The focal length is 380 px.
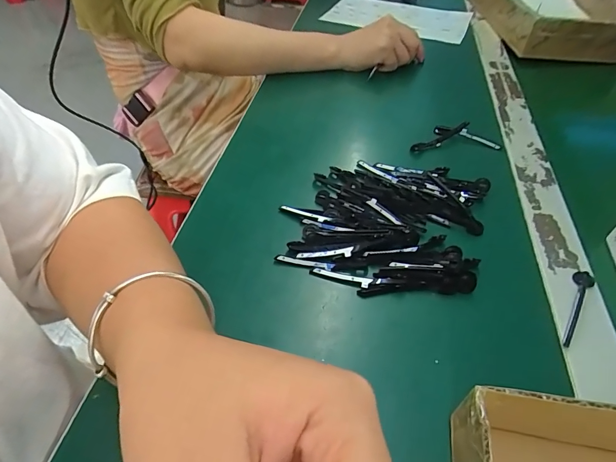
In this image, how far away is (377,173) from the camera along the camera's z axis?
37.3 cm

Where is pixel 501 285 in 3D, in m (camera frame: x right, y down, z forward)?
(0.147, 0.042, 0.289)

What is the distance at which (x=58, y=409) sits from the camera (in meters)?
0.224

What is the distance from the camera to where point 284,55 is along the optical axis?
500 mm

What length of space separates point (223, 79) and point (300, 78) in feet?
0.787

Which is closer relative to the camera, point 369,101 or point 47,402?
point 47,402

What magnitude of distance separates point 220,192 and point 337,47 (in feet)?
0.872

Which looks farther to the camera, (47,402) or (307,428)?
(47,402)

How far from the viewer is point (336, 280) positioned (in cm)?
29.5

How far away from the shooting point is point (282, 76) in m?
0.505

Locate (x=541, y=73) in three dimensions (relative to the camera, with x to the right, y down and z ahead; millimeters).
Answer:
(360, -243, 584)

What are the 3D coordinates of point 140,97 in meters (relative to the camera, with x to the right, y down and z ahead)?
(-0.303, -0.241, 0.683)

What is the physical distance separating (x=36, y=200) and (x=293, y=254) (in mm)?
174

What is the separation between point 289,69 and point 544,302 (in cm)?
41.8

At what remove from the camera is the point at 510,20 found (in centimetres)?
57.1

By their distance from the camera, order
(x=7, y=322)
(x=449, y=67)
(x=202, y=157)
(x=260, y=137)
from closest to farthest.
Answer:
(x=7, y=322) → (x=260, y=137) → (x=449, y=67) → (x=202, y=157)

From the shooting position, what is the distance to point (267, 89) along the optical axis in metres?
0.486

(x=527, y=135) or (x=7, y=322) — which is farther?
(x=527, y=135)

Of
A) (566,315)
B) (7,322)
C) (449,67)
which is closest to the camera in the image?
(7,322)

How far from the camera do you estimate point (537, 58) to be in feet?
1.848

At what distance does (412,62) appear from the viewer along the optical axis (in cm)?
53.4

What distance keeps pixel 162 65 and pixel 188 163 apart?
0.560ft

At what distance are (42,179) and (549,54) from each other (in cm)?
65.1
